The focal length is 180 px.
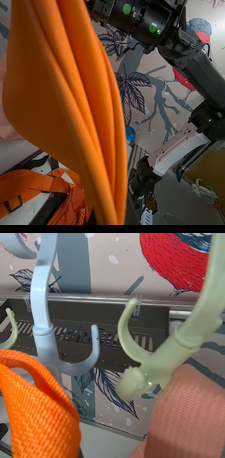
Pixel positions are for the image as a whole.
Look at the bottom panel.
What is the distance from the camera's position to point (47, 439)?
6.6 cm

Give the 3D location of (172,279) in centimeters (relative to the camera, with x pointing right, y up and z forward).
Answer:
(11.9, 13.1, 42.5)

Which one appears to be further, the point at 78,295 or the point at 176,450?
the point at 78,295

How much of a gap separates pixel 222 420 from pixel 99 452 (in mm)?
529

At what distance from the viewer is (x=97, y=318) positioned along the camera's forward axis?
42.8cm

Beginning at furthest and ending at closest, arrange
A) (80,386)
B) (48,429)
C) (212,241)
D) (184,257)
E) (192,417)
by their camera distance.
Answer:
(80,386), (184,257), (192,417), (212,241), (48,429)

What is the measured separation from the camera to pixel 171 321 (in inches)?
18.34

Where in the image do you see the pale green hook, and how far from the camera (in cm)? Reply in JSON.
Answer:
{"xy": [167, 354], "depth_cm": 12.4}

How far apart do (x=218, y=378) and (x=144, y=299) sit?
0.867 feet

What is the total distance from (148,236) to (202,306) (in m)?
0.346

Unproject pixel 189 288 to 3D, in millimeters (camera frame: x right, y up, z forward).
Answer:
(151, 111, 428)

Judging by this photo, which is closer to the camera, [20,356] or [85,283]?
[20,356]

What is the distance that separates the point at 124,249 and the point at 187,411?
370 mm

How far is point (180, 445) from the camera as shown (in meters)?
0.122

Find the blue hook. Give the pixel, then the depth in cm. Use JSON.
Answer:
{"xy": [46, 338], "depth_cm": 11.8}

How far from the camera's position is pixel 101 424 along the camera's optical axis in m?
0.658

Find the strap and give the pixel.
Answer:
(20, 388)

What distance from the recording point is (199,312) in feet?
0.344

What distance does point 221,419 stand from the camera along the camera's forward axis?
0.115m

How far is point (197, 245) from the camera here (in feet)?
1.279
